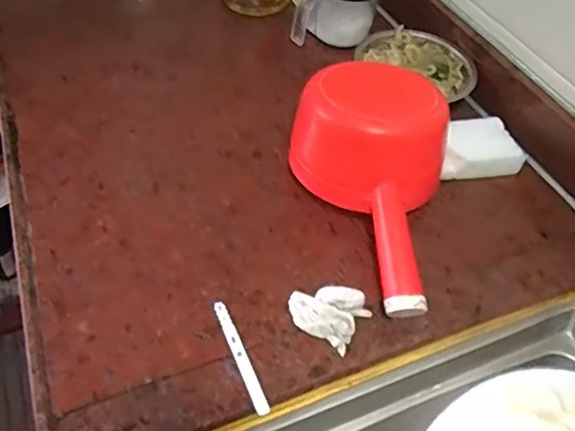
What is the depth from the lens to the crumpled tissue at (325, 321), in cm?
51.6
